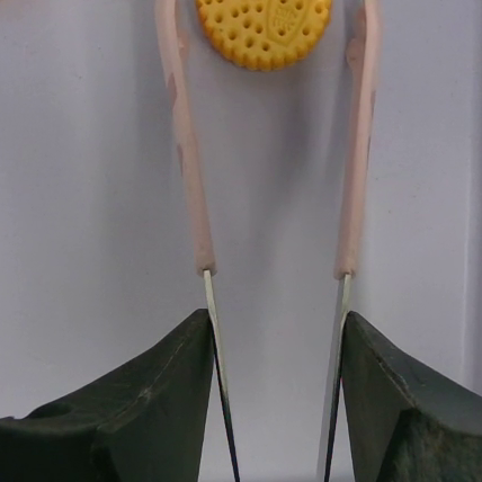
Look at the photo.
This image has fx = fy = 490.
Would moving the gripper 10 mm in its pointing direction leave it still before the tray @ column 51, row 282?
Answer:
yes
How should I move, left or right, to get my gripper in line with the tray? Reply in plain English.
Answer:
The tray? left.
